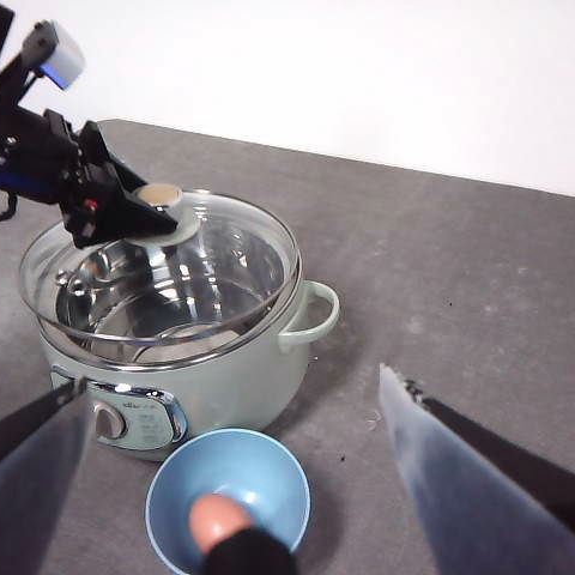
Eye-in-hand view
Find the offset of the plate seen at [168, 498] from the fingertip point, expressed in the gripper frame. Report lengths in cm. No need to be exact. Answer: left 6 cm; down 23 cm; forward 21 cm
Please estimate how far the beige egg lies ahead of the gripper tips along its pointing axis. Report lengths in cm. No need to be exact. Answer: roughly 20 cm
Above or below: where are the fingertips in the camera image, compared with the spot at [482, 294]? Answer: below
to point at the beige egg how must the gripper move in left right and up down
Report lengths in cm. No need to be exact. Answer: left 2 cm; down 23 cm
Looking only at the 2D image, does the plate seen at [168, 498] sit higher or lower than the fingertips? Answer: lower
